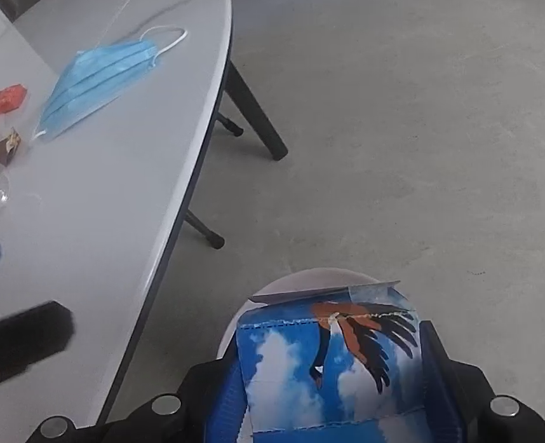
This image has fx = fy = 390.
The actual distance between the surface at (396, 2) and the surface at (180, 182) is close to 158.9 cm.
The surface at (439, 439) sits 8.1 cm from the camera.
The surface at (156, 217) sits 28.5 cm from the camera.
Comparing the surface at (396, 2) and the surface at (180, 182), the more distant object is the surface at (396, 2).
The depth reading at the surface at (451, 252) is 92.7 cm.
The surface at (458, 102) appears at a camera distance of 112.4 cm.
